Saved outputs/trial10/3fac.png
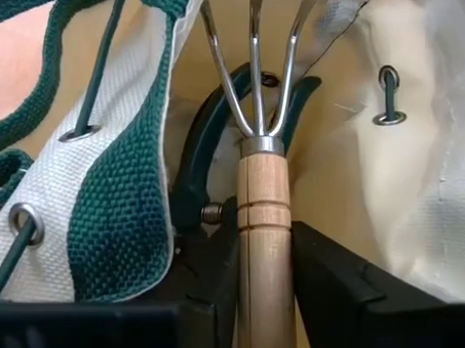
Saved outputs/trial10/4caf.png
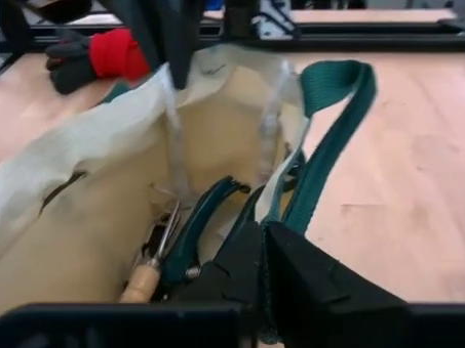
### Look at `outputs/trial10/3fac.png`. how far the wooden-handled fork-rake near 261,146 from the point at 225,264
It comes to 4.1 centimeters.

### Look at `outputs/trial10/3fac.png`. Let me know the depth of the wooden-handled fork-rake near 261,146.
10.0 centimeters, roughly.

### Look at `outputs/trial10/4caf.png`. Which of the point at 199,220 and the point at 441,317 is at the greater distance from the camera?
The point at 199,220, it's more distant.

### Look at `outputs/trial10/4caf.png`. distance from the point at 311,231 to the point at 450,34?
roughly 45.4 centimeters

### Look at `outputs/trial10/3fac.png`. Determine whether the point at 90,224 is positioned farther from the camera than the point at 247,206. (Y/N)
N

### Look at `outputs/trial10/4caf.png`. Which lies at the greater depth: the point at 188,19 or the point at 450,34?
I'd go with the point at 450,34.

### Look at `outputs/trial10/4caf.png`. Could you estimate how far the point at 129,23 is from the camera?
Roughly 18.6 centimeters from the viewpoint.

